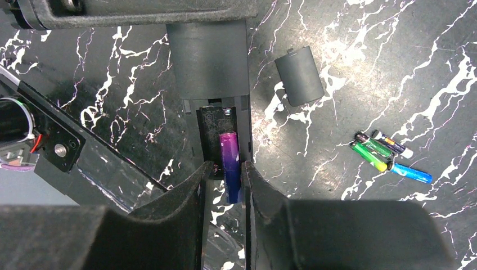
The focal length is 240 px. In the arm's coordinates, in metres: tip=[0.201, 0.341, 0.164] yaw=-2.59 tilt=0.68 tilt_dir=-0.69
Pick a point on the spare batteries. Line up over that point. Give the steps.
Spare batteries: at (385, 156)
Going straight down, the gripper lands at: (226, 166)
Offset right in the picture ≈ 0.135 m
Offset up in the picture ≈ -0.029 m, ignoring height (the point only appears above the landing spot because of the viewpoint)
Picture right, in the arm's axes = (cos(yaw), sin(yaw)) = (cos(-2.59), sin(-2.59)) = (-0.852, -0.524)
Picture up, in the arm's axes = (-sin(yaw), cos(yaw)) = (0.524, -0.852)
Move = offset right × picture right + offset up × picture up = 0.135 × (-0.852, -0.524) + (-0.029) × (0.524, -0.852) = (-0.130, -0.046) m
New position = tip + move = (0.201, 0.341) + (-0.130, -0.046) = (0.071, 0.295) m
Distance to move = √((-0.130)² + (-0.046)²) = 0.138 m
Lined up already (within 0.02 m)? 0.138 ≥ 0.02, so no
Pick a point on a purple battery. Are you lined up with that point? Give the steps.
Purple battery: at (229, 146)
Going straight down, the gripper lands at: (226, 166)
Offset right in the picture ≈ 0.005 m
Offset up in the picture ≈ 0.016 m
Picture right, in the arm's axes = (cos(yaw), sin(yaw)) = (cos(-2.59), sin(-2.59)) = (-0.852, -0.524)
Picture up, in the arm's axes = (-sin(yaw), cos(yaw)) = (0.524, -0.852)
Move = offset right × picture right + offset up × picture up = 0.005 × (-0.852, -0.524) + 0.016 × (0.524, -0.852) = (0.004, -0.016) m
New position = tip + move = (0.201, 0.341) + (0.004, -0.016) = (0.205, 0.325) m
Distance to move = √(0.004² + (-0.016)²) = 0.016 m
Lined up (within 0.02 m)? 0.016 < 0.02, so yes
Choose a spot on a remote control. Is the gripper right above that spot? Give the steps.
Remote control: at (208, 56)
Going straight down, the gripper lands at: (226, 166)
Offset right in the picture ≈ -0.003 m
Offset up in the picture ≈ 0.063 m
Picture right, in the arm's axes = (cos(yaw), sin(yaw)) = (cos(-2.59), sin(-2.59)) = (-0.852, -0.524)
Picture up, in the arm's axes = (-sin(yaw), cos(yaw)) = (0.524, -0.852)
Move = offset right × picture right + offset up × picture up = -0.003 × (-0.852, -0.524) + 0.063 × (0.524, -0.852) = (0.036, -0.052) m
New position = tip + move = (0.201, 0.341) + (0.036, -0.052) = (0.237, 0.289) m
Distance to move = √(0.036² + (-0.052)²) = 0.063 m
Lined up (within 0.02 m)? 0.063 ≥ 0.02, so no
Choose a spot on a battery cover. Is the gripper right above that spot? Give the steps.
Battery cover: at (299, 75)
Going straight down, the gripper lands at: (226, 166)
Offset right in the picture ≈ 0.040 m
Offset up in the picture ≈ 0.056 m
Picture right, in the arm's axes = (cos(yaw), sin(yaw)) = (cos(-2.59), sin(-2.59)) = (-0.852, -0.524)
Picture up, in the arm's axes = (-sin(yaw), cos(yaw)) = (0.524, -0.852)
Move = offset right × picture right + offset up × picture up = 0.040 × (-0.852, -0.524) + 0.056 × (0.524, -0.852) = (-0.005, -0.069) m
New position = tip + move = (0.201, 0.341) + (-0.005, -0.069) = (0.196, 0.272) m
Distance to move = √((-0.005)² + (-0.069)²) = 0.069 m
Lined up (within 0.02 m)? 0.069 ≥ 0.02, so no
